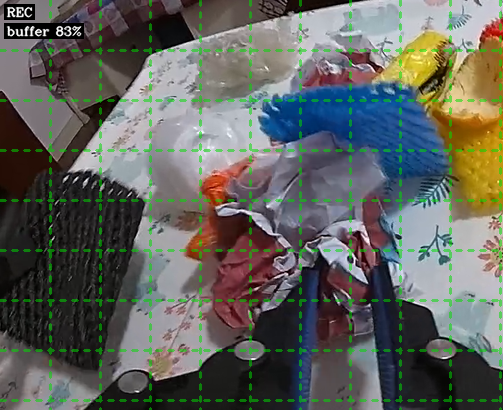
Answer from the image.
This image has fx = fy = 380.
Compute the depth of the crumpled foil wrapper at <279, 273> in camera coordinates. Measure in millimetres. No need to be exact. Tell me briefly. 134 mm, roughly.
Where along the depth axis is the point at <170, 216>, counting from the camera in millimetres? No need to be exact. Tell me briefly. Its depth is about 254 mm.
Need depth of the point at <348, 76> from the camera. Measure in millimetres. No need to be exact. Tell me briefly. Roughly 218 mm from the viewpoint.
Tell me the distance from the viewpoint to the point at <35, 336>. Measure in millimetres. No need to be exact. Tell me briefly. 165 mm from the camera.
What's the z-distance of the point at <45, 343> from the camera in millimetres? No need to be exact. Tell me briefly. It's 164 mm away.
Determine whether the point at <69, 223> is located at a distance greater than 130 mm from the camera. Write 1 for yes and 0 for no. 1
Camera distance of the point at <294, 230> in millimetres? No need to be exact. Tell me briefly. Around 136 mm.
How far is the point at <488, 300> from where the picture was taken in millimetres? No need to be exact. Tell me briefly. Maybe 125 mm.
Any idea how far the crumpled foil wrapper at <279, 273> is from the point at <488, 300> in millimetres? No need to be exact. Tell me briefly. About 83 mm, straight-line.
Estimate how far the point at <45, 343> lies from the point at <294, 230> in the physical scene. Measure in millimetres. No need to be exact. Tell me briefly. 139 mm or so.
